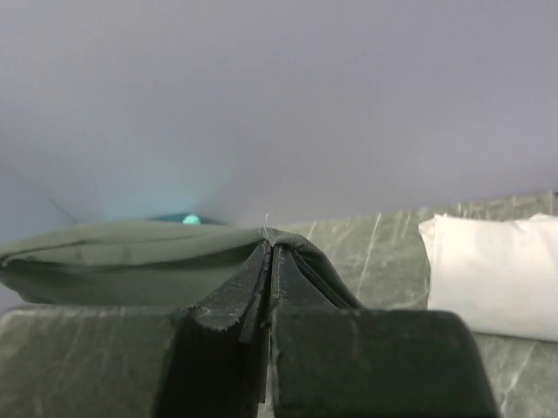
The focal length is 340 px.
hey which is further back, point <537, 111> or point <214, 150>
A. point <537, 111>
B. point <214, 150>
B. point <214, 150>
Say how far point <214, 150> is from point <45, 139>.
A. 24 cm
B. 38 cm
B. 38 cm
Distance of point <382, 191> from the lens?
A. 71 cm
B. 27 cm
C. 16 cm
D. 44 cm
A. 71 cm
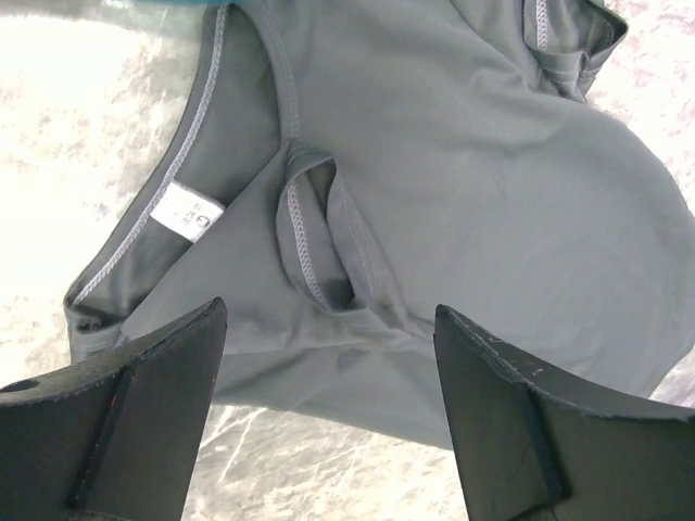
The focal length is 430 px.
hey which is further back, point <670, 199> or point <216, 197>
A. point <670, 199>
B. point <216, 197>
A. point <670, 199>
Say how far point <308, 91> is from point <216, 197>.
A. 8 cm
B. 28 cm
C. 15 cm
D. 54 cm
A. 8 cm
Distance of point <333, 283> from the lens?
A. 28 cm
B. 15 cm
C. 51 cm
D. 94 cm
A. 28 cm
